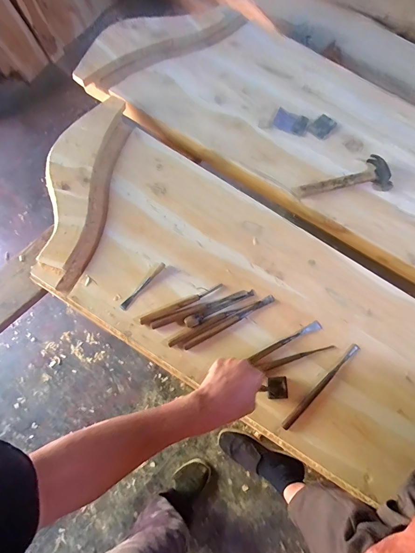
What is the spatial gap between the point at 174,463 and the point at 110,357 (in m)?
0.502

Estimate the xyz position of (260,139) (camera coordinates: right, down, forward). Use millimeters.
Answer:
(166, -432, 1046)

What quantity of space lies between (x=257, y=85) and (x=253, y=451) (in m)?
1.206

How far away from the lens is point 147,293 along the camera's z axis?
2.906 feet

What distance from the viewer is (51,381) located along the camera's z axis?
1.462 m

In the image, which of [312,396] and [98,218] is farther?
[98,218]

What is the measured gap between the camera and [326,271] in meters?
0.867

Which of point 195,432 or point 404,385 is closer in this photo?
point 195,432

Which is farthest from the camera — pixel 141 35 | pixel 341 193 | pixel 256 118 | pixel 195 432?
pixel 141 35

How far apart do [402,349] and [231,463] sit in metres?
0.812

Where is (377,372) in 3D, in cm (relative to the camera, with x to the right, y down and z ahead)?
(40.1, 22.7, 78.3)

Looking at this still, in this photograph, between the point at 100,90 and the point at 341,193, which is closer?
the point at 341,193

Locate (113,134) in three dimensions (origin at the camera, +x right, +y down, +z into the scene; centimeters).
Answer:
(-31.6, -47.3, 111.2)

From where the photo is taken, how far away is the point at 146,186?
100.2 cm

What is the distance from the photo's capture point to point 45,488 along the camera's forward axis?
0.391m

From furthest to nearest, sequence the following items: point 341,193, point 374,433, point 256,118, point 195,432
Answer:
point 256,118 > point 341,193 > point 374,433 > point 195,432

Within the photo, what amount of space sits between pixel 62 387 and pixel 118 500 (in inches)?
19.86

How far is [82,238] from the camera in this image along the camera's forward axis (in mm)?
946

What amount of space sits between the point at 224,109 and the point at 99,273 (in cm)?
66.6

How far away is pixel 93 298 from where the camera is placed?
0.907 m

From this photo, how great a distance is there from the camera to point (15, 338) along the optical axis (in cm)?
153.5

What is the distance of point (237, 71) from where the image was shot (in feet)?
3.710

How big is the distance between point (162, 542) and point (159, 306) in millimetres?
512
